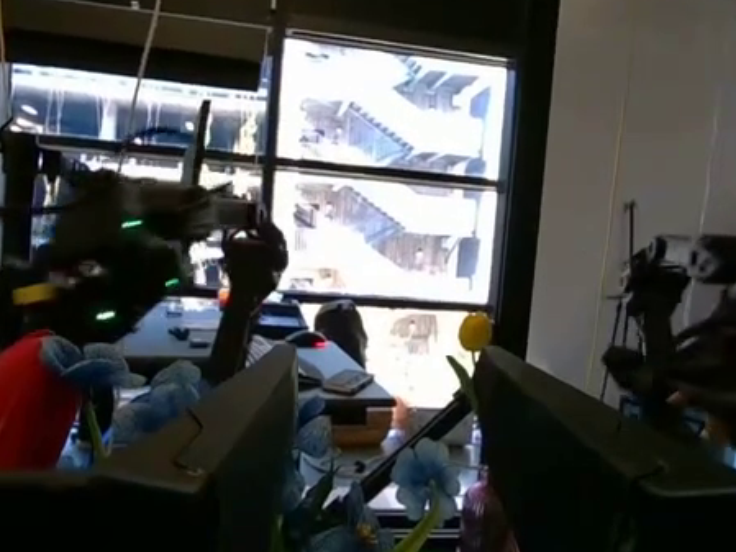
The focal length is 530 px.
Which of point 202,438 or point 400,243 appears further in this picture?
point 400,243

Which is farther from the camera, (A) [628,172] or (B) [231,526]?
(A) [628,172]

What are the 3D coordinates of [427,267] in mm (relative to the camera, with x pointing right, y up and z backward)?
(385, 54, -3541)

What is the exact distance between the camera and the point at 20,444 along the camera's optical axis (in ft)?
0.505

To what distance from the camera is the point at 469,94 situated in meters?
3.482

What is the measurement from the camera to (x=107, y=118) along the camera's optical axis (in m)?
3.171

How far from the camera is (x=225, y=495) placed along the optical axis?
60 millimetres

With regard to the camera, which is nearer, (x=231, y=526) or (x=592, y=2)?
(x=231, y=526)

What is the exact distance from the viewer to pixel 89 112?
3.153m

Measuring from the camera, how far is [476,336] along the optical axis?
64.4 centimetres

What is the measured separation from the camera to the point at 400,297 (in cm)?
352.7

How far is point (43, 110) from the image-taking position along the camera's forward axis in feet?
10.225

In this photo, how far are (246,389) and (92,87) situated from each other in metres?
3.670

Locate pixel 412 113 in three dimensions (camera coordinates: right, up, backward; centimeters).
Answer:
(28.3, 105.2, -345.8)

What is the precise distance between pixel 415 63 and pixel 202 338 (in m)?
2.811

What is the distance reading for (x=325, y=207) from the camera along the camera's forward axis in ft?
11.264

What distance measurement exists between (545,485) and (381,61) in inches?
142.88

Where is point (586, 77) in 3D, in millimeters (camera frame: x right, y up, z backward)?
(1322, 1207, -3276)

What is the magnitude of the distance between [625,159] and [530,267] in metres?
3.067

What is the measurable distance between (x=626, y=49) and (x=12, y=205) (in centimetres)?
345.5

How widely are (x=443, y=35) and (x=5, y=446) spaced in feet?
11.845
